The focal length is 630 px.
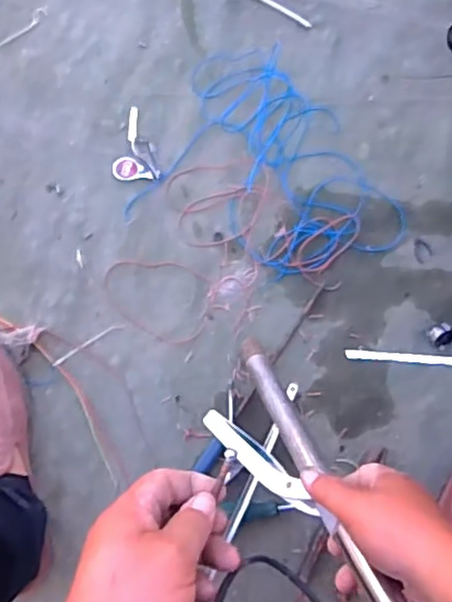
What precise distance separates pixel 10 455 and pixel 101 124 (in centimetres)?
37.1

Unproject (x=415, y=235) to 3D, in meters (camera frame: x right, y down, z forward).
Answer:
(0.215, -0.075, 0.716)

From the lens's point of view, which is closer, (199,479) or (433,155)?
(199,479)

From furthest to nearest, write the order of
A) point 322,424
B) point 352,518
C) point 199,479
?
point 322,424
point 352,518
point 199,479

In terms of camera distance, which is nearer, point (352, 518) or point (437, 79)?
point (352, 518)

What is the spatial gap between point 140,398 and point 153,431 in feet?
0.126

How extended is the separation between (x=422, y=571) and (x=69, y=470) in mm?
426

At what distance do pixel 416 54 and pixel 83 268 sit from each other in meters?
0.456

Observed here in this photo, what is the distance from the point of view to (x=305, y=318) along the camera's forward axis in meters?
0.714

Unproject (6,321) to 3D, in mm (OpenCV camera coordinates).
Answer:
(-241, 22, 696)

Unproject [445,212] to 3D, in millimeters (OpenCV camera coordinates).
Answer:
(249, -100, 711)

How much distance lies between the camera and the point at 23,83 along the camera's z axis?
0.703 meters

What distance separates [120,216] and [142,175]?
0.053 meters

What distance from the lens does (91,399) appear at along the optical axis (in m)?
0.709

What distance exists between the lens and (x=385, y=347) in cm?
71.3

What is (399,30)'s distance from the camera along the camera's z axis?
71.4 centimetres

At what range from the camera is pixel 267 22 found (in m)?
0.718

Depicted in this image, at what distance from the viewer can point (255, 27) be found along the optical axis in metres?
0.719

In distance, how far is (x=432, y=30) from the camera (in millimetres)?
725

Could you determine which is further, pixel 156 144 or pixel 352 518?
pixel 156 144

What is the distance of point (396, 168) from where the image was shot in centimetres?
71.7

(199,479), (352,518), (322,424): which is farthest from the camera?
(322,424)
